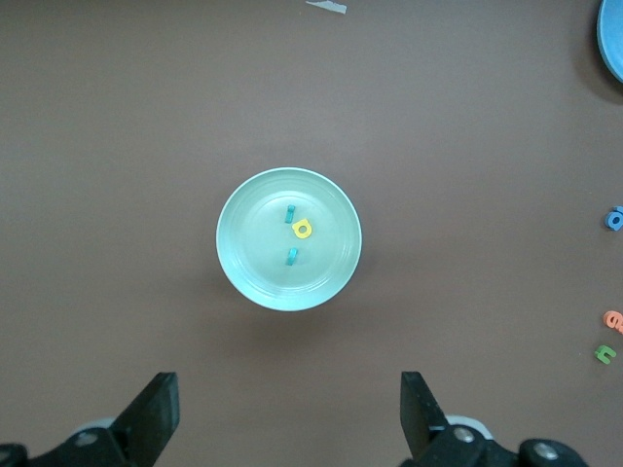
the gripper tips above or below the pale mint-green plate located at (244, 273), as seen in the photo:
Below
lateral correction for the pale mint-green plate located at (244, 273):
Left
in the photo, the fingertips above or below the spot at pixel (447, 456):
Above
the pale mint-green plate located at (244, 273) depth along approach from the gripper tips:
36.6 centimeters
